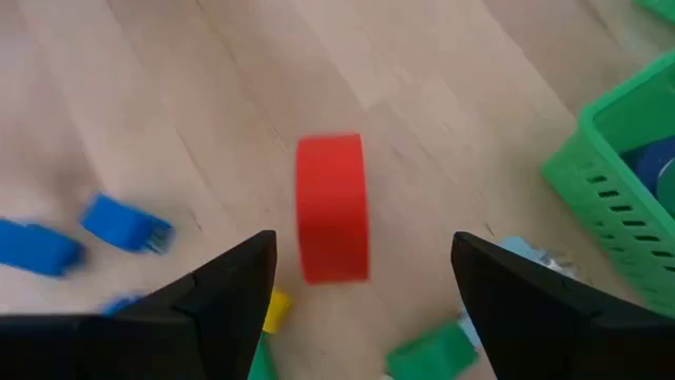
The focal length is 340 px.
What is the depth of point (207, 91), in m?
0.190
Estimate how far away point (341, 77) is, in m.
0.190
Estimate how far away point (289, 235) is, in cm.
17.4
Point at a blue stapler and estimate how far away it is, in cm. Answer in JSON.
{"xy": [124, 224], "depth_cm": 15.4}
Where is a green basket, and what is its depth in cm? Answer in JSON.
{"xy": [622, 179], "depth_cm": 11.8}
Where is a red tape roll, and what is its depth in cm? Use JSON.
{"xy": [332, 207], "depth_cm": 11.7}
